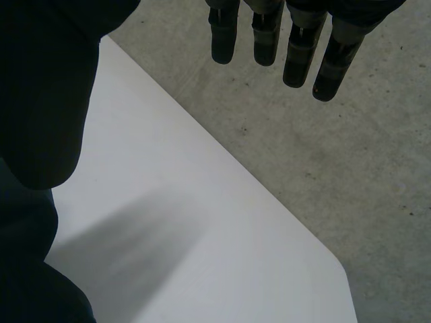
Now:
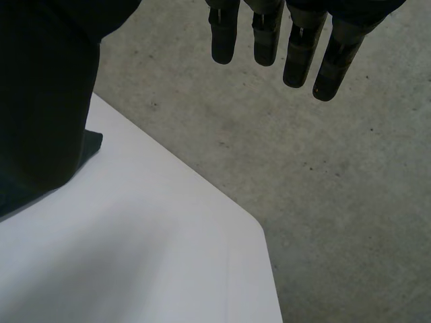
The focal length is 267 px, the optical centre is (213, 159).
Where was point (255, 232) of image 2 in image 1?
[337, 274]
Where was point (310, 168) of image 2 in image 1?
[410, 213]
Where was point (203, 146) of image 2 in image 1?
[288, 174]
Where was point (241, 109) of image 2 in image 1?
[334, 141]
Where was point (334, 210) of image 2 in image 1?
out of view
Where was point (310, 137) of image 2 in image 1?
[414, 178]
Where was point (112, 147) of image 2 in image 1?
[206, 168]
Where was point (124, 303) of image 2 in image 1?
out of view
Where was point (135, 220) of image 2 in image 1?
[227, 245]
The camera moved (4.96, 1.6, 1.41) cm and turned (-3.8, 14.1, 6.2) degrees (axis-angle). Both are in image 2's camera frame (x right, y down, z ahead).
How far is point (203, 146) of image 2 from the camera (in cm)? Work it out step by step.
In image 1: (288, 174)
Lens distortion: small
Corrected for the turn = (288, 174) rotated by (3.8, -14.1, -6.2) degrees = (221, 152)
Parallax in x = 221 − 203 = 18 px
Pixels from centre = 221 − 213 = 8 px
Depth = (focal length × move right − pixels from centre × move ahead) ÷ parallax = (267 × 4.96 − 8 × 1.41) ÷ 18 = (1324.32 − 11.28) ÷ 18 = 1313.04 ÷ 18 = 72.9 cm
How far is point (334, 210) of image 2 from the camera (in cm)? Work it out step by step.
In image 1: out of view, so can't triangulate
Estimated depth ≈ 74.8 cm
